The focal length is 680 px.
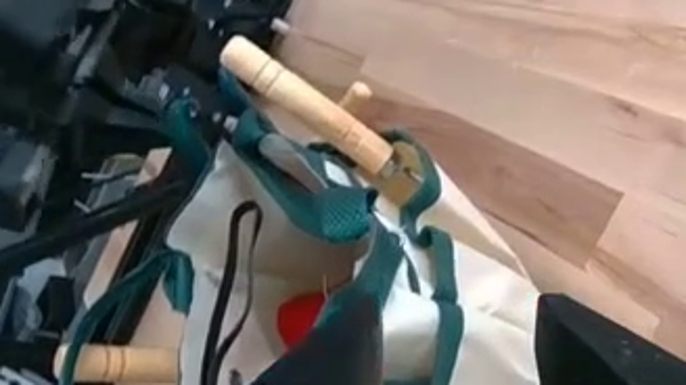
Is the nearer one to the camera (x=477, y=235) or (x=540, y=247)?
(x=477, y=235)

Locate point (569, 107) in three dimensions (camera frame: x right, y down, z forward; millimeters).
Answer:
(128, -48, 370)

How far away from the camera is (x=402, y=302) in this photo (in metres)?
0.248

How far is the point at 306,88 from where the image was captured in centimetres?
32.5

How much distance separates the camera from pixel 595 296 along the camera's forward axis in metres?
0.320

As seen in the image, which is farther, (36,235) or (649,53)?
(36,235)

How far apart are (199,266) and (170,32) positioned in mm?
376

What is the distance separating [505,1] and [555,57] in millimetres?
71

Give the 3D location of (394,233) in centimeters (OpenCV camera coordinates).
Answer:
(2.1, 1.6, 26.5)

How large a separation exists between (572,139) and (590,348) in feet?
0.989

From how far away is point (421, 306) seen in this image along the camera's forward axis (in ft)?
0.814

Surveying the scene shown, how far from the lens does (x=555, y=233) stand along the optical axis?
1.152 feet

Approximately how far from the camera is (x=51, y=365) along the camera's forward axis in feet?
2.372

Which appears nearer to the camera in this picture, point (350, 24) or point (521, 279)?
point (521, 279)

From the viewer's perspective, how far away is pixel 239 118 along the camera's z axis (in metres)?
0.349

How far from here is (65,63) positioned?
0.434m

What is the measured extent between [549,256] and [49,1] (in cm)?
32.7
